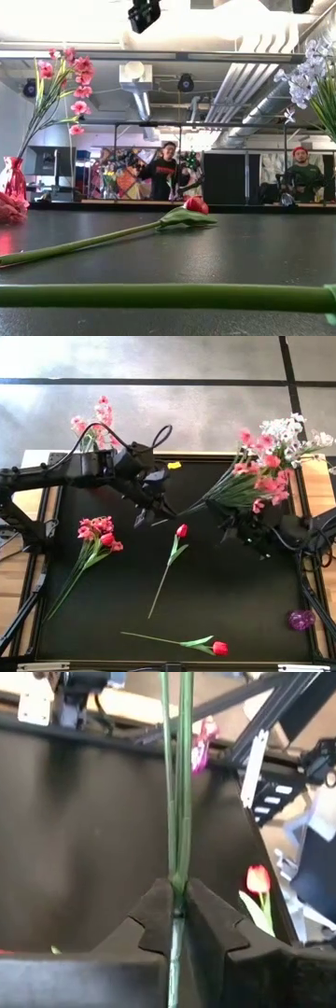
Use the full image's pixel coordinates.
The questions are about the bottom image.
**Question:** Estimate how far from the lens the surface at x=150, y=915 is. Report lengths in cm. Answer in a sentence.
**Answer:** The surface at x=150, y=915 appears at a camera distance of 7.4 centimetres.

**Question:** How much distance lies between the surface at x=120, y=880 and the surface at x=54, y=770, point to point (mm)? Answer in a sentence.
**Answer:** The segment joining the surface at x=120, y=880 and the surface at x=54, y=770 has a length of 218 millimetres.

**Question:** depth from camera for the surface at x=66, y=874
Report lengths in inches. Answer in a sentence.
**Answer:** Seen from the camera, the surface at x=66, y=874 lies at a depth of 16.1 inches.

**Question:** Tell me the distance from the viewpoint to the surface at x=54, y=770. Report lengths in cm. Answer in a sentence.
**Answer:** Looking through the camera, the surface at x=54, y=770 is about 49.1 centimetres away.

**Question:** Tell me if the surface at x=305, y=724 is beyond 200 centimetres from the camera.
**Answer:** yes

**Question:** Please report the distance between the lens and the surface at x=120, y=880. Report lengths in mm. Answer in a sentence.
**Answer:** From the viewpoint of this photo, the surface at x=120, y=880 is 437 millimetres away.

